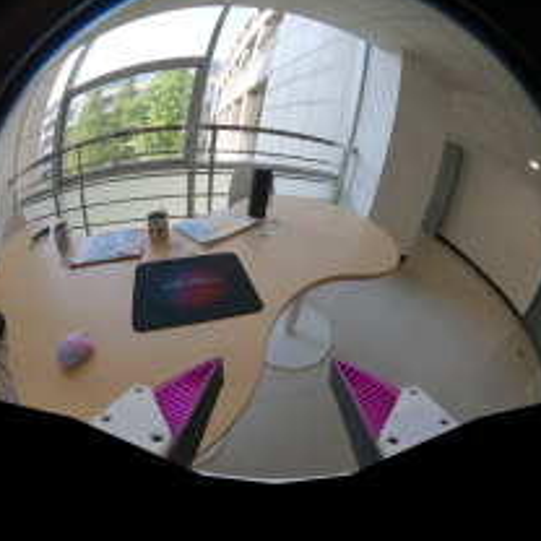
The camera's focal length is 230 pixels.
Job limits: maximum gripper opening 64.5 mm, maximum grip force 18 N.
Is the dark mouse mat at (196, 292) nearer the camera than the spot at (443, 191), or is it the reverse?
dark mouse mat
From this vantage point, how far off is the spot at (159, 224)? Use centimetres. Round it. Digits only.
66
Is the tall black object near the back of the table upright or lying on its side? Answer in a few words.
Standing upright
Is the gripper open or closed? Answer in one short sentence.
The gripper is open.
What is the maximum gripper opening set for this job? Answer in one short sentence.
The maximum gripper opening is 64.5 mm.
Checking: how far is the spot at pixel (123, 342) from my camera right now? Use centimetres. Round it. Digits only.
36
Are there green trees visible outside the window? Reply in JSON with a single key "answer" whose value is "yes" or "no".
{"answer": "yes"}
